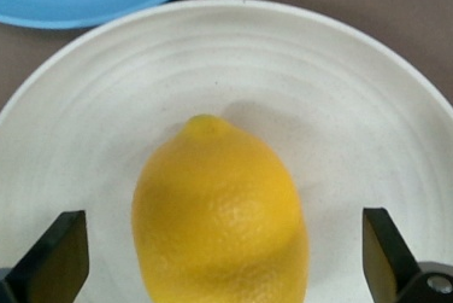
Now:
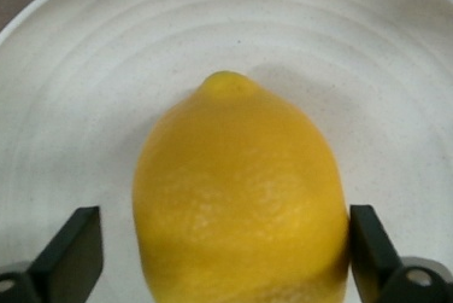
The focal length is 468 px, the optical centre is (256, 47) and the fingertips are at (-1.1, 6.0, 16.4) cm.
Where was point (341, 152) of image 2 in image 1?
[306, 171]
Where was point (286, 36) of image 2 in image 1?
[255, 77]
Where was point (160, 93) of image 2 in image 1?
[153, 128]
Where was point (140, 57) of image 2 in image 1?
[134, 98]
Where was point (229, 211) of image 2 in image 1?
[205, 233]
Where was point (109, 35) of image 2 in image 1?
[107, 82]
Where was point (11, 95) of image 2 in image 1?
[28, 136]
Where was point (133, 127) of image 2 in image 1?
[131, 156]
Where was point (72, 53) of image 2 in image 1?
[77, 98]
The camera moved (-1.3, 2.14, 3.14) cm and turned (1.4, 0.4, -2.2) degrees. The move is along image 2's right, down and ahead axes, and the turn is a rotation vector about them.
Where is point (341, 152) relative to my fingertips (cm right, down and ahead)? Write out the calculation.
Match in image 1: (306, 171)
Lens distortion: small
Corrected for the turn = (306, 171) rotated by (-1.4, -0.4, 2.2) degrees = (298, 185)
Parallax in x = 298 − 341 = -43 px
Pixels from centre = 298 − 256 = 42 px
Depth = (focal length × move right − pixels from centre × move ahead) / parallax = (468 × (-1.3) − 42 × 3.14) / (-43) = (-608.4 − 131.88) / (-43) = -740.28 / (-43) = 17.2 cm
Right of the camera = (x − centre x) × depth / focal length = (341 − 256) × 17.2 / 468 = 3.1 cm
Down from the camera = (y − centre y) × depth / focal length = (152 − 47) × 17.2 / 468 = 3.9 cm
From the fingertips = (right, down, depth) − fingertips = (3.1, 3.9, 17.2) − (-1.1, 6.0, 16.4) = (4.2, -2.1, 0.8) cm
Between the fingers? no
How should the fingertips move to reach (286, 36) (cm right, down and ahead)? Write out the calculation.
Match in image 1: (255, 77)
Lens distortion: small
Corrected for the turn = (255, 77) rotated by (-1.4, -0.4, 2.2) degrees = (250, 88)
Parallax in y = 88 − 36 = 52 px
Pixels from centre = 88 − 47 = 41 px
Depth = (focal length × move down − pixels from centre × move ahead) / parallax = (468 × 2.14 − 41 × 3.14) / 52 = (1001.52 − 128.74) / 52 = 872.78 / 52 = 16.8 cm
Right of the camera = (x − centre x) × depth / focal length = (286 − 256) × 16.8 / 468 = 1.1 cm
Down from the camera = (y − centre y) × depth / focal length = (36 − 47) × 16.8 / 468 = -0.4 cm
From the fingertips = (right, down, depth) − fingertips = (1.1, -0.4, 16.8) − (-1.1, 6.0, 16.4) = (2.2, -6.4, 0.4) cm
Between the fingers? no
